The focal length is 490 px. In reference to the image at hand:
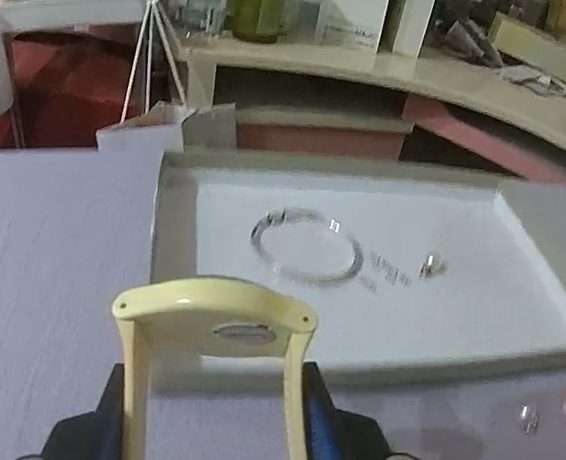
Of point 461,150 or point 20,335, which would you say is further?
point 461,150

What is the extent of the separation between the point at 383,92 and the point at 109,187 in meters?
0.62

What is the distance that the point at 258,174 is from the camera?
369mm

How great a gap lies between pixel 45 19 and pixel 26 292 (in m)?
0.43

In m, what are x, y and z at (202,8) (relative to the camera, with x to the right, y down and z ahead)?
(-0.109, -0.326, 0.652)

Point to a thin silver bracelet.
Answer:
[305, 249]

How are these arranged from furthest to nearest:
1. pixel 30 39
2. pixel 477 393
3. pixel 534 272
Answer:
pixel 30 39 > pixel 534 272 > pixel 477 393

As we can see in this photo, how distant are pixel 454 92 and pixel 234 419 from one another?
0.65 m

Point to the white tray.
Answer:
(519, 217)

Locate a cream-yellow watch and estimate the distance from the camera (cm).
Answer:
(214, 375), 21.4 cm

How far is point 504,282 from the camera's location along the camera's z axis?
33.5cm

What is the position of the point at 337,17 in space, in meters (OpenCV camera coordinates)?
(0.097, -0.348, 0.741)

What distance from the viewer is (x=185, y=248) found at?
1.001 feet

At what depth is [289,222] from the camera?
1.132 ft

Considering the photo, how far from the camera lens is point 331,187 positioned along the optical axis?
15.10 inches

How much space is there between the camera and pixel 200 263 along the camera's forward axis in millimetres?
299

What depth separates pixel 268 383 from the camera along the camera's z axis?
0.23m

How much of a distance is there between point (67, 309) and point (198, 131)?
44.1cm

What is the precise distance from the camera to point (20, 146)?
2.067 ft

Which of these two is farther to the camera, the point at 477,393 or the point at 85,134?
the point at 85,134
